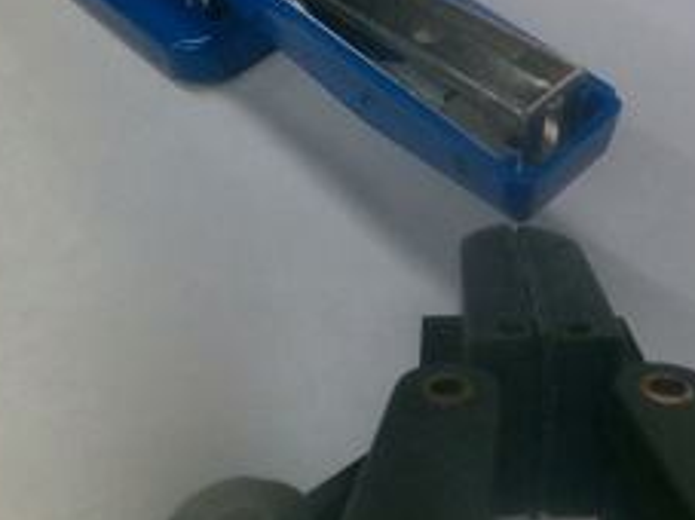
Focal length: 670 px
Would the surface at <136, 105> be farther from the viewpoint than the surface at <546, 114>? (yes/no)
=> Yes.
Of the surface at <191, 347> and the surface at <182, 7>, which is a longer way from the camera?
=> The surface at <182, 7> is deeper.
Camera-to-surface at <154, 322> range in inches?
=> 5.1 inches.
Which object, the surface at <53, 59> or the surface at <335, 282>, has more distance to the camera?
=> The surface at <53, 59> is the farther one.
From the surface at <191, 347>, how far is the surface at <136, 105> in inches?
=> Approximately 2.4 inches.
